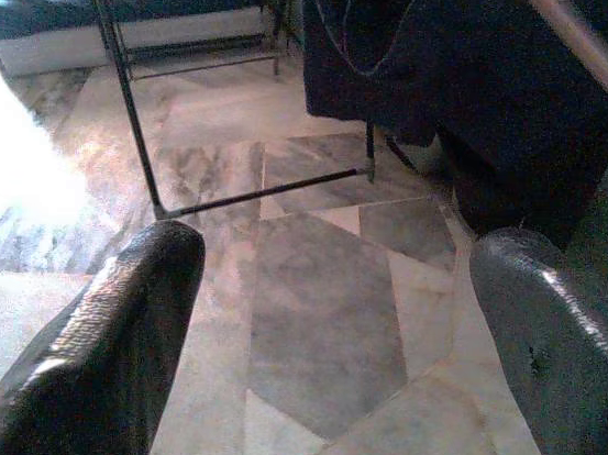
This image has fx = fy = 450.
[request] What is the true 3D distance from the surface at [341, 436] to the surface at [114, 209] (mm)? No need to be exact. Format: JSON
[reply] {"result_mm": 723}
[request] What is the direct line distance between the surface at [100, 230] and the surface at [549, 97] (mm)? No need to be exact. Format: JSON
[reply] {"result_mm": 927}
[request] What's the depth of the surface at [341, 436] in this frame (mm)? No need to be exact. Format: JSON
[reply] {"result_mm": 769}
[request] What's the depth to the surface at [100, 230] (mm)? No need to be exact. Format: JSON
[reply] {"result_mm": 1028}
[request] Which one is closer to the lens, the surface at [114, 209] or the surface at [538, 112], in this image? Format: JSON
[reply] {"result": "surface at [538, 112]"}
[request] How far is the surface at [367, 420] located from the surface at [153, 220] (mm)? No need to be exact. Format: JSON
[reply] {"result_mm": 647}
